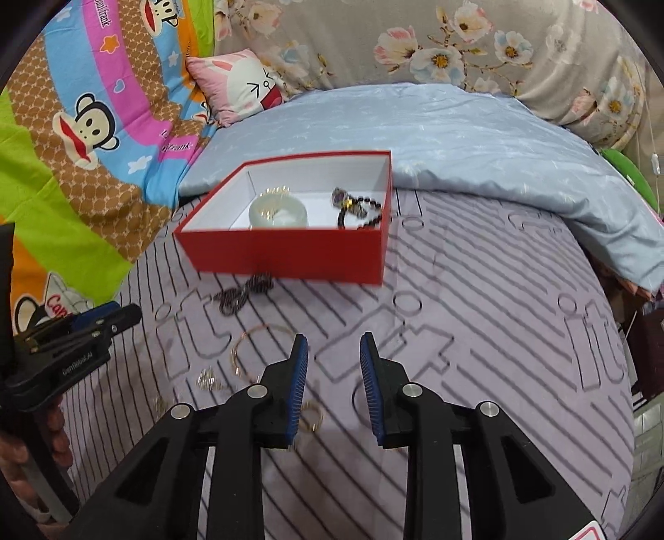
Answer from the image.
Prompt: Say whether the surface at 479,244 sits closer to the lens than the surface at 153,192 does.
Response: Yes

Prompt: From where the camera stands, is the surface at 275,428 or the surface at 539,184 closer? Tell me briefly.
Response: The surface at 275,428 is in front.

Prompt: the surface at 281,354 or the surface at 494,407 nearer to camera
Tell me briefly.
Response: The nearer one is the surface at 494,407.

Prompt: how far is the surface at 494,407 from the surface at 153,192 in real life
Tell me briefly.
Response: About 60.9 cm, straight-line.

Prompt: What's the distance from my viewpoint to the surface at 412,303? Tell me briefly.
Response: Around 21.8 cm.

